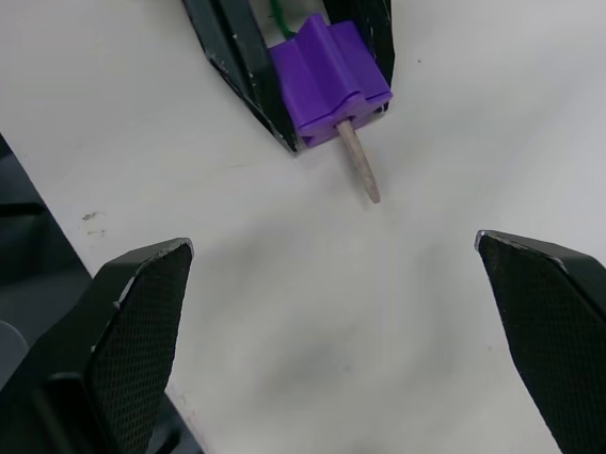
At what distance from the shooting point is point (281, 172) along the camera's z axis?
145 mm

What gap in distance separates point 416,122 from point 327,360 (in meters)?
0.090

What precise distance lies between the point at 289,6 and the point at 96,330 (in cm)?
13.6

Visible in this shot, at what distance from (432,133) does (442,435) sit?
3.99 inches

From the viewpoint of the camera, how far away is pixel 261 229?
142 mm

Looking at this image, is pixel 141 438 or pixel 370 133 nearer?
pixel 141 438

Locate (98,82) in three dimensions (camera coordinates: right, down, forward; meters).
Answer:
(-0.071, -0.050, 0.142)

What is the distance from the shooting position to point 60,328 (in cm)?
6.0

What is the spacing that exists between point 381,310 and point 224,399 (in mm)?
59

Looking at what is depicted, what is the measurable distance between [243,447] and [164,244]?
0.259ft

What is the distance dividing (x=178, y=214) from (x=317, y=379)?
71 mm

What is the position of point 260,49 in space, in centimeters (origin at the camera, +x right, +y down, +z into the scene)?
(-1.3, -5.4, 12.4)

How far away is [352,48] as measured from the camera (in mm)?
130

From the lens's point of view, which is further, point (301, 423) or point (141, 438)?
point (301, 423)

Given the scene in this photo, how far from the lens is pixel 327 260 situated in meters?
0.143

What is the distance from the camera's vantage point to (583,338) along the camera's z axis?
67mm

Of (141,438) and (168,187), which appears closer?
(141,438)

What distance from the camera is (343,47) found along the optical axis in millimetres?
128

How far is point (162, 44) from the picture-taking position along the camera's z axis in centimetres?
14.5

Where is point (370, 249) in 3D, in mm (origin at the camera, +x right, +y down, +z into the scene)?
(23, 8, 144)

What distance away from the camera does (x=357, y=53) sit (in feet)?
0.425
